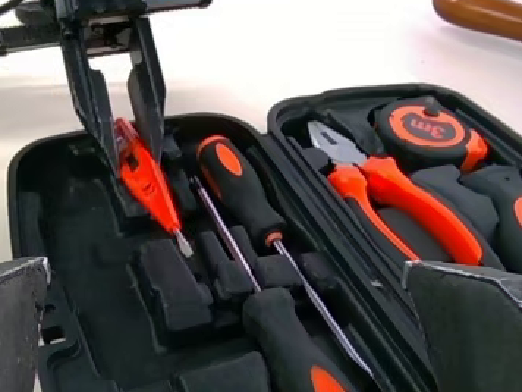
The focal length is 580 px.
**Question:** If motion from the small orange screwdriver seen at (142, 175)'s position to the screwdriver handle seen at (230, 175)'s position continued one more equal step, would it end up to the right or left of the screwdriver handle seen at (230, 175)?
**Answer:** right

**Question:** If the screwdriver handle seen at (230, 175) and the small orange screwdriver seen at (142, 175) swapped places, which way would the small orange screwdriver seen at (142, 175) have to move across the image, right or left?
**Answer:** right

